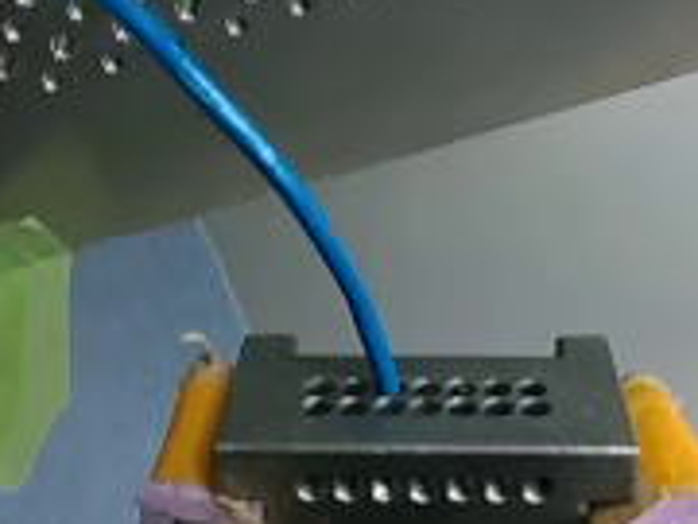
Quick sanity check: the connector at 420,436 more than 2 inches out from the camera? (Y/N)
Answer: Y
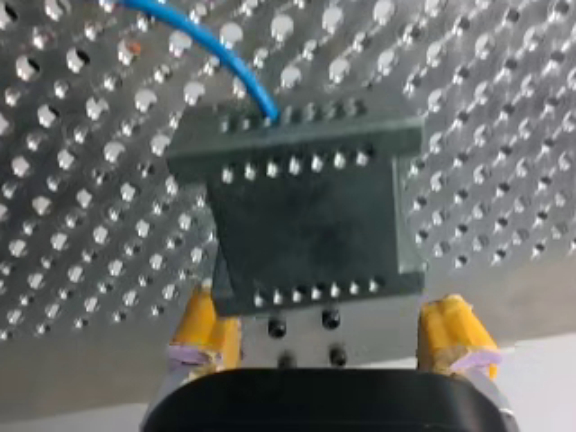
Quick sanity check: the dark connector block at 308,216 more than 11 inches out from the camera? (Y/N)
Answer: N
